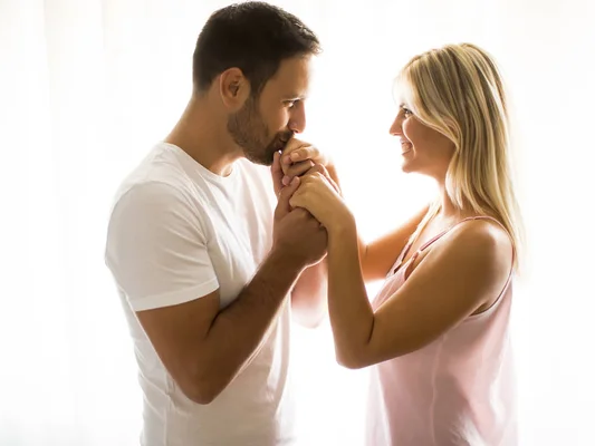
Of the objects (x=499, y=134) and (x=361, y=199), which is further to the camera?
(x=361, y=199)

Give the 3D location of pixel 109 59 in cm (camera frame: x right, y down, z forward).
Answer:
(-49, -42, 165)

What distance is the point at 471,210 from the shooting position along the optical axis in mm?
1234

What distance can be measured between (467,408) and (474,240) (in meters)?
0.34

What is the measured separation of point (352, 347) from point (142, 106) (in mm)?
879

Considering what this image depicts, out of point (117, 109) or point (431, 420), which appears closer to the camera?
point (431, 420)

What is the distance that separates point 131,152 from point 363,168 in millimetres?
607

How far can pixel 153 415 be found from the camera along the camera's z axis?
3.95 feet

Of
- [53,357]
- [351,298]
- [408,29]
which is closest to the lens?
[351,298]

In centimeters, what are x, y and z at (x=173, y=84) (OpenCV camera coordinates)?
(-32, -35, 162)

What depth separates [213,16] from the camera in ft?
4.01

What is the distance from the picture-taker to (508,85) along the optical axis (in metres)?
1.27

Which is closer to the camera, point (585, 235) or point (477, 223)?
point (477, 223)

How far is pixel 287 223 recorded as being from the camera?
119 centimetres

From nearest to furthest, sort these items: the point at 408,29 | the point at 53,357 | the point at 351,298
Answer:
the point at 351,298
the point at 408,29
the point at 53,357

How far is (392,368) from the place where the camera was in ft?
4.19

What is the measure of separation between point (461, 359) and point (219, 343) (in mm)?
473

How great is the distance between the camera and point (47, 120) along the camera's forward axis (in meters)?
1.73

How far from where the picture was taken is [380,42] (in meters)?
1.51

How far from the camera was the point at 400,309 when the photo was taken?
1144 millimetres

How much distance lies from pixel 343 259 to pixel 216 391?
326 mm

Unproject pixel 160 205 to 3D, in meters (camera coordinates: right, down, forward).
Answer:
(-0.23, -0.03, 1.07)

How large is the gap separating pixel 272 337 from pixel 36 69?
104 cm
